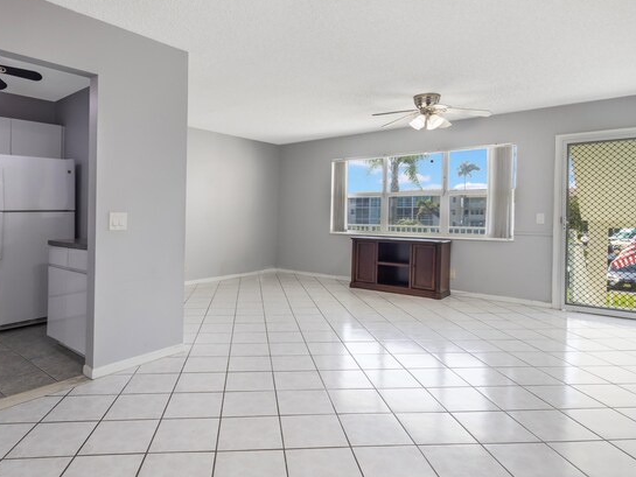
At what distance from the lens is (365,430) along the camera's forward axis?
212cm

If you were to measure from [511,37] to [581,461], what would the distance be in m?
2.73

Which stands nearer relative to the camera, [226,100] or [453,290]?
[226,100]

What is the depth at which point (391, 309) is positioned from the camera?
4.87 meters

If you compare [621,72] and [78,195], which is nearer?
[621,72]

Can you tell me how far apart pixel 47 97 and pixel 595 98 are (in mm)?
6077

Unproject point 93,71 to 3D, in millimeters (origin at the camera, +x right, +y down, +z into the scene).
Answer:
(-1480, -1108, 2753)

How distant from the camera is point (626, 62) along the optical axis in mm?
3315

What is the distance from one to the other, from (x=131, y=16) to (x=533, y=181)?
4.58 meters

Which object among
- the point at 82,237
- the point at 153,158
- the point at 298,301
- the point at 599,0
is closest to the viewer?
the point at 599,0

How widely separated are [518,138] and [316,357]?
12.6 ft

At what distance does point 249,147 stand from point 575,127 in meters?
4.98

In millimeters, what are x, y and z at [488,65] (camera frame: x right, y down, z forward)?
(1497, -1516, 3467)

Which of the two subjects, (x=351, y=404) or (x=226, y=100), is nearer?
(x=351, y=404)

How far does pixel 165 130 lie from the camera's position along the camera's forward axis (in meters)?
3.17

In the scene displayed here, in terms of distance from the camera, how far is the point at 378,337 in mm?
3733

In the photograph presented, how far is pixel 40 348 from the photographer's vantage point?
3.49 metres

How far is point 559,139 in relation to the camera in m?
4.72

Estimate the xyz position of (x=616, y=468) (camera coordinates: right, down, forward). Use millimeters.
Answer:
(1324, 1017, 1779)

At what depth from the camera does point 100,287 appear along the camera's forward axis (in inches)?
113

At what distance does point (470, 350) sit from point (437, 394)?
0.98 m

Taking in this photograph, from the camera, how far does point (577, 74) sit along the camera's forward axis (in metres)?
3.61

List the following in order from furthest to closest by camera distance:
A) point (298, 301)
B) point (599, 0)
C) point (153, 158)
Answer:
point (298, 301) > point (153, 158) > point (599, 0)
